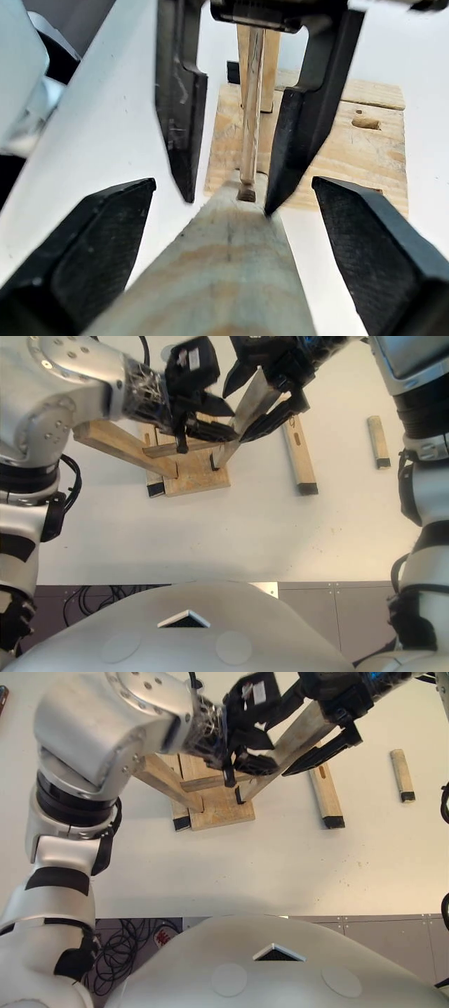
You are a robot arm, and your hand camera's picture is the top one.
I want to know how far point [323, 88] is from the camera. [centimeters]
Point [323, 88] lies at roughly 7.9 cm from the camera.

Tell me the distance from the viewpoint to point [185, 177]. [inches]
The distance between the lens and point [185, 177] is 3.6 in.

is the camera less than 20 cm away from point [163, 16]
yes

